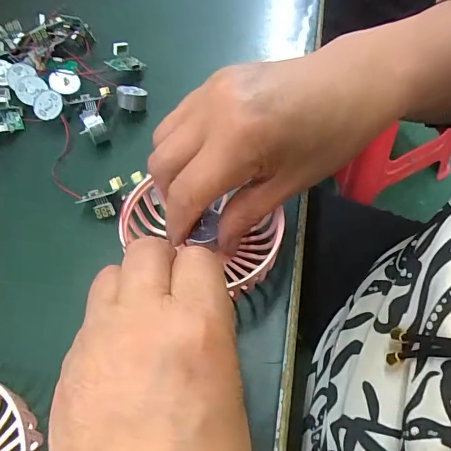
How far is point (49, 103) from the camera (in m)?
0.301
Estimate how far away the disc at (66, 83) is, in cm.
31.7
